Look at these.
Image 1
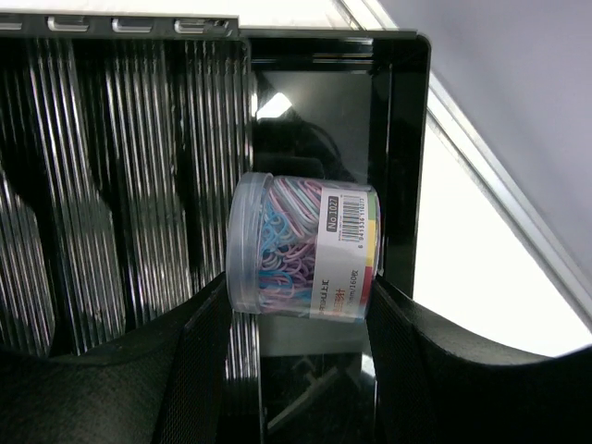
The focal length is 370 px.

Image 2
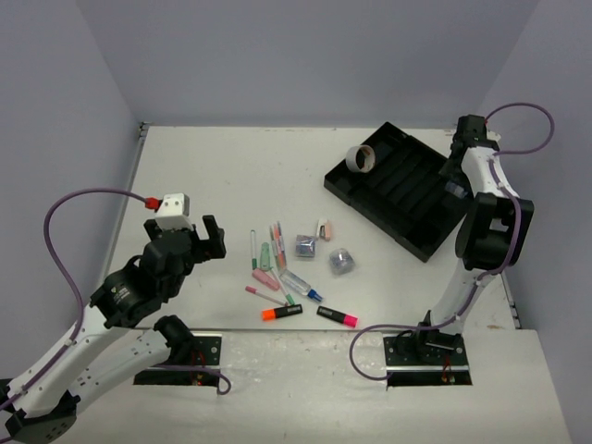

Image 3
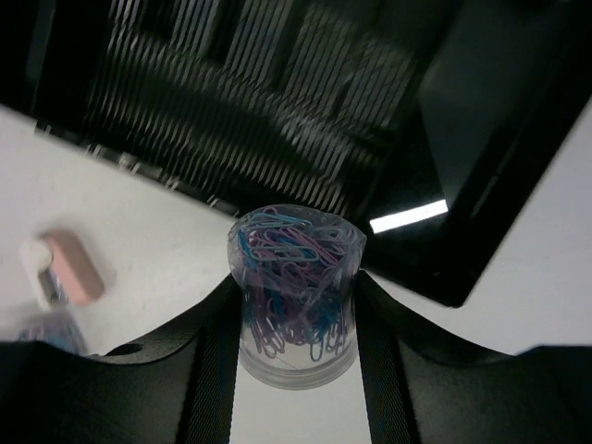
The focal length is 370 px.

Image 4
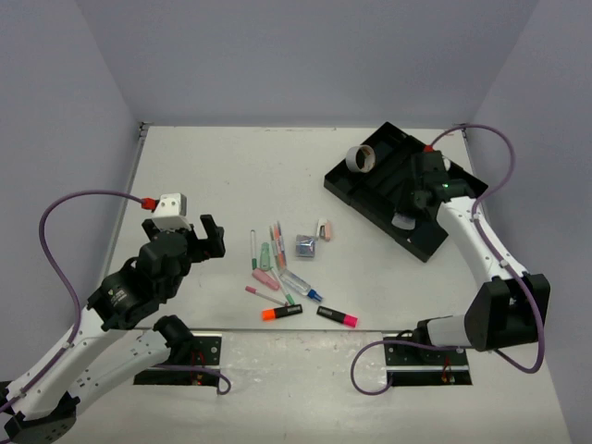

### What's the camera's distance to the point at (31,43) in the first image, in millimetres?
181 millimetres.

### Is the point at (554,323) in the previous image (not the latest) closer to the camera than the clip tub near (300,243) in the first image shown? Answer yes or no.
No.

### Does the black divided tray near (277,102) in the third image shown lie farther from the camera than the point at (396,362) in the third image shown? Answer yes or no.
Yes.

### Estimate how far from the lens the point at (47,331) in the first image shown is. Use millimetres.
229 millimetres.

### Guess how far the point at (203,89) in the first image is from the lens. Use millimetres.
202 millimetres.

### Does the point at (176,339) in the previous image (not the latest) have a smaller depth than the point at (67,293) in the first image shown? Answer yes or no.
Yes.

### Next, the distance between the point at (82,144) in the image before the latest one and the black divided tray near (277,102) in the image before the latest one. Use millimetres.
128 millimetres.

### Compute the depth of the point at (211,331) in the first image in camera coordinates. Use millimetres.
106 millimetres.

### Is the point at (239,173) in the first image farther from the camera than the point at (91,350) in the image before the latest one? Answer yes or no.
No.

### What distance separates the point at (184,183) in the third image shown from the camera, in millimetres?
230 millimetres.

